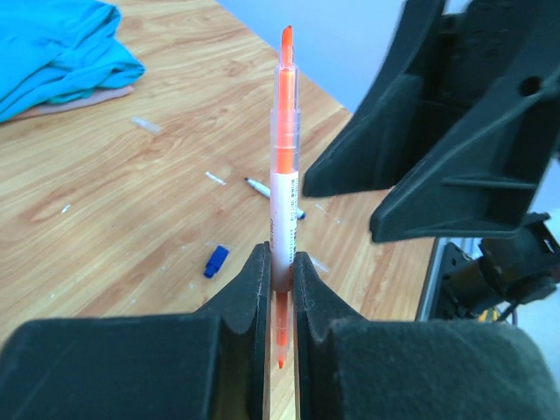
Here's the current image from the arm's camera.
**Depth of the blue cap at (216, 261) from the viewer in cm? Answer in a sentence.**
The estimated depth of the blue cap at (216, 261) from the camera is 32.3 cm.

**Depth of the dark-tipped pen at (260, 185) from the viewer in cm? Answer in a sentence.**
The estimated depth of the dark-tipped pen at (260, 185) from the camera is 41.7 cm.

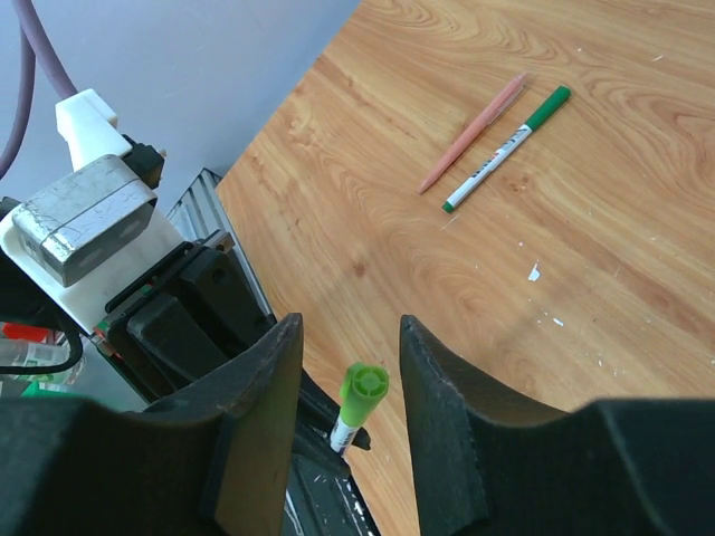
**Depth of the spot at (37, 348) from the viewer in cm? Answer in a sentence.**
The estimated depth of the spot at (37, 348) from the camera is 71.0 cm.

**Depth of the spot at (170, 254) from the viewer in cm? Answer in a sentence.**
The estimated depth of the spot at (170, 254) from the camera is 20.4 cm.

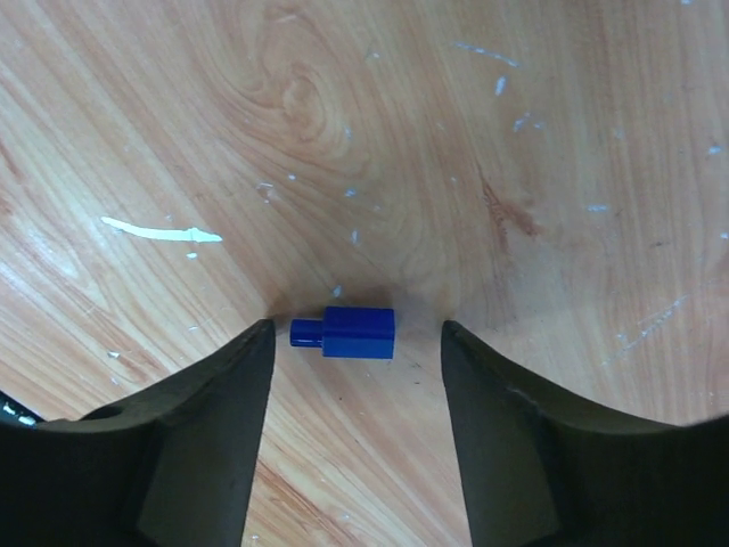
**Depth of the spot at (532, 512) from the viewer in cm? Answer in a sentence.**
The estimated depth of the spot at (532, 512) from the camera is 7.3 cm.

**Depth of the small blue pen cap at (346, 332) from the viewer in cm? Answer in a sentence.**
The estimated depth of the small blue pen cap at (346, 332) from the camera is 14.0 cm.

